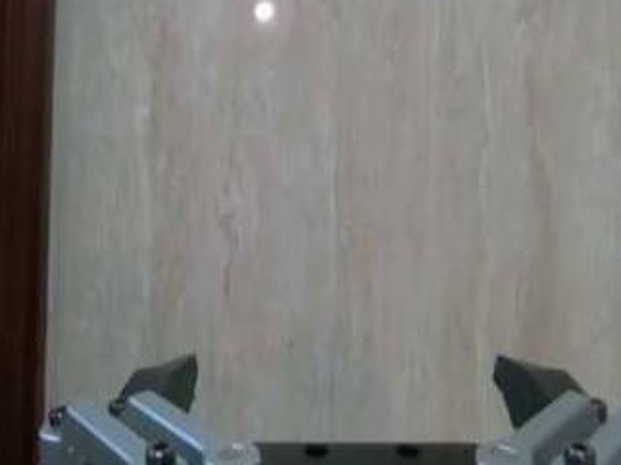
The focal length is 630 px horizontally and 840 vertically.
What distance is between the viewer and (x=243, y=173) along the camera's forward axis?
20.94 inches

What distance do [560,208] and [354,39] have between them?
209mm

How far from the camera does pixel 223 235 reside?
1.744ft

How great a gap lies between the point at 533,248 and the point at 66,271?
397mm

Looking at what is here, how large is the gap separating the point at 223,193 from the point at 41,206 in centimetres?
14.8

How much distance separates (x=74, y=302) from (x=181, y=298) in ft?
0.30

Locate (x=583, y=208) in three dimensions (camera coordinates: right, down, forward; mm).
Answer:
(236, -16, 538)

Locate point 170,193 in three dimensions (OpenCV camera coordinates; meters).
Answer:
(-0.119, -0.026, 0.531)

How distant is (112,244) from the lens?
1.740 ft

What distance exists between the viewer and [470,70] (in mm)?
535

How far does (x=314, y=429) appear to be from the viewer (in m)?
0.53

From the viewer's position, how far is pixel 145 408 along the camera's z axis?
15.6 centimetres

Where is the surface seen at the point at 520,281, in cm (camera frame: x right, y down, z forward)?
(17.9, 3.1, 53.7)

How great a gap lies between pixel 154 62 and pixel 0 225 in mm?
160

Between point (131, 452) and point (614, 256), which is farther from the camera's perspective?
point (614, 256)

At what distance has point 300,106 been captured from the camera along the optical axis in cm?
53.2

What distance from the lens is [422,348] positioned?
0.54 metres

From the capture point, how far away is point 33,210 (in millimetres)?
506

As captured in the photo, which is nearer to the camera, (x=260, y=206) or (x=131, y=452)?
(x=131, y=452)

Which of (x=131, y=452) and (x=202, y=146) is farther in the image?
(x=202, y=146)

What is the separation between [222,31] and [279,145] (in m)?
0.09
